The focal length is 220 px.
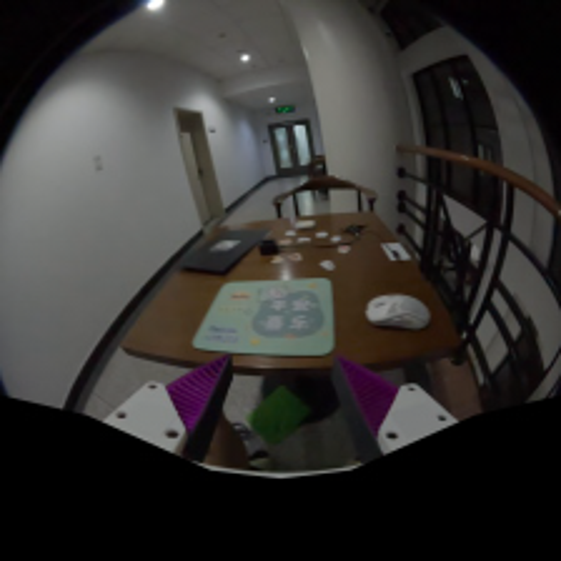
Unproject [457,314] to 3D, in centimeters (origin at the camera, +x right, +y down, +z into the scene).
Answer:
(88.5, 17.4, 81.8)

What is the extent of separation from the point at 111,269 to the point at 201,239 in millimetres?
1771

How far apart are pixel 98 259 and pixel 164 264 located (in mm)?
970

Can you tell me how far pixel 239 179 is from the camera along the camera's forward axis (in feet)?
15.325

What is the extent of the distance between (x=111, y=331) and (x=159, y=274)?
0.944 m

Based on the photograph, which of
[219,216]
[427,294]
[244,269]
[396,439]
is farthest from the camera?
[219,216]

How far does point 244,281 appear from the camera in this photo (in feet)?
1.778

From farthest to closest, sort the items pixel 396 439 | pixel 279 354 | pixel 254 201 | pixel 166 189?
pixel 254 201
pixel 166 189
pixel 279 354
pixel 396 439

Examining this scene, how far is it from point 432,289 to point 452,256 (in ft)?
2.452

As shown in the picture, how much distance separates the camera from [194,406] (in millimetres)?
87

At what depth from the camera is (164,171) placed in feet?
7.180

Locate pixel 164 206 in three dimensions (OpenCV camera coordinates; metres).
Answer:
(-1.427, -0.893, 2.299)

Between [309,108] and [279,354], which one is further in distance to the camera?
[309,108]

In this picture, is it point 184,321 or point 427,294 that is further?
point 184,321

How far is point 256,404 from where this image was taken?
39.47 inches

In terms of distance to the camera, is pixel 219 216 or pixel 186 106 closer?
pixel 186 106

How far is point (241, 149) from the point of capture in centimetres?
467.6

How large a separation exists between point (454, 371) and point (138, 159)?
3207 millimetres

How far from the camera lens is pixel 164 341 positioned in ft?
1.311

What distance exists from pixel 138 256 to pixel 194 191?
1799mm

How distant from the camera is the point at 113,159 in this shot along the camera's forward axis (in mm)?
1368

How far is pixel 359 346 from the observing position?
12.88 inches

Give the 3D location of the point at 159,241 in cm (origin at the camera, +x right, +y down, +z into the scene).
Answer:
(-142.7, -44.6, 226.0)
